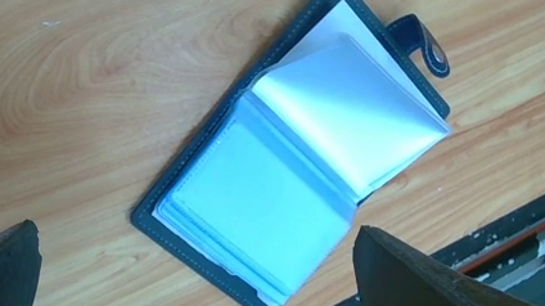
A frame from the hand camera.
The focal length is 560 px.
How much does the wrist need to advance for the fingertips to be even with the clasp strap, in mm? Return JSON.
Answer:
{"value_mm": 154}
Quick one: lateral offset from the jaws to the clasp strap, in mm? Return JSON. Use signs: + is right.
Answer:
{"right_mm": 107}
